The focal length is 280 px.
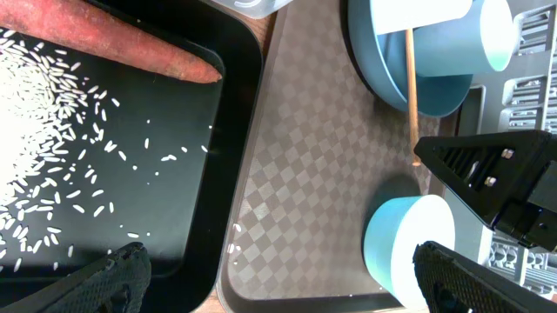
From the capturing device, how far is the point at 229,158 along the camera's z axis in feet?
0.62

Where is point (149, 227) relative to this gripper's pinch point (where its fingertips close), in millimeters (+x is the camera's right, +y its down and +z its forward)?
(-86, 13, 90)

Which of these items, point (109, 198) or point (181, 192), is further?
point (181, 192)

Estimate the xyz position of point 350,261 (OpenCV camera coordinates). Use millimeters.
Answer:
(73, 110, 298)

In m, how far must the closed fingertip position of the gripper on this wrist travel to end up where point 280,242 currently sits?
0.16

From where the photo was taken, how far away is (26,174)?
150mm

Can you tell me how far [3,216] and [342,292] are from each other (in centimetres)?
27.8

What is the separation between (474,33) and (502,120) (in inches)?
6.65

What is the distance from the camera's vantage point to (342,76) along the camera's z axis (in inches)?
10.98

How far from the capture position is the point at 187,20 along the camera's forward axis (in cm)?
17.7

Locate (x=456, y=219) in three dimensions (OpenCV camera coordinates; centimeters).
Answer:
(23.8, 8.4, 38.0)

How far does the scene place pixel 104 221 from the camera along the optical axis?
0.17m

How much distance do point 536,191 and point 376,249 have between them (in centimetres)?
15.1

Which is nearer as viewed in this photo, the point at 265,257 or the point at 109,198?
the point at 109,198

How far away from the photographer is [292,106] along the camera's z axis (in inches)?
9.70

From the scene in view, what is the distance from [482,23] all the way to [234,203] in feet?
0.89

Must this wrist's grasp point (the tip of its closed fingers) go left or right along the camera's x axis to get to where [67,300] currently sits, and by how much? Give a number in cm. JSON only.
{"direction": "left", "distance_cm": 4.5}

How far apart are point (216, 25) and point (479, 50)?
0.801ft

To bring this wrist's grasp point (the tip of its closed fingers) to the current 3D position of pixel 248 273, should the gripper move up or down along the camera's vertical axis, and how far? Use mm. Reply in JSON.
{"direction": "down", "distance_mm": 61}

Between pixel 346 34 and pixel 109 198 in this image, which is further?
pixel 346 34

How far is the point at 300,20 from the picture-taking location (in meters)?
0.25

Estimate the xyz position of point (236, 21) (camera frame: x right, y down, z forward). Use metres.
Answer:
(-0.027, -0.083, 0.172)

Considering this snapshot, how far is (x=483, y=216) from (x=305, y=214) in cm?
13.5

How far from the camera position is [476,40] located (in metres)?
0.26

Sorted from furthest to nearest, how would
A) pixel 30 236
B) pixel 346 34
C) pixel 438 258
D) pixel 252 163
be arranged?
pixel 346 34 > pixel 252 163 > pixel 30 236 > pixel 438 258

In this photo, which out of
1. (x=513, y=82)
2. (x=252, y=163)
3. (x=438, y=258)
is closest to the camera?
(x=438, y=258)

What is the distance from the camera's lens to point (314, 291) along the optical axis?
27.1cm
